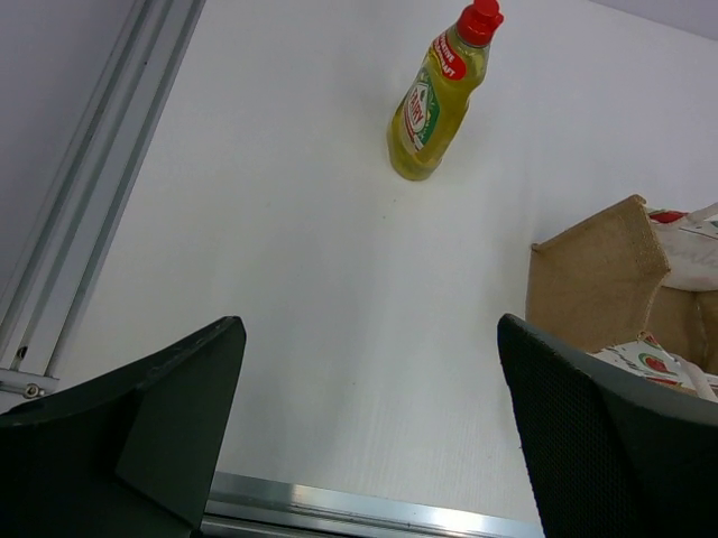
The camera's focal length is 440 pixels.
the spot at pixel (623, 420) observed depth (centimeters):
7.4
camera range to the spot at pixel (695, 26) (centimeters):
65.3
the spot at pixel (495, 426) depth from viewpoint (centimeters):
43.9
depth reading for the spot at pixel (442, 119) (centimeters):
39.5
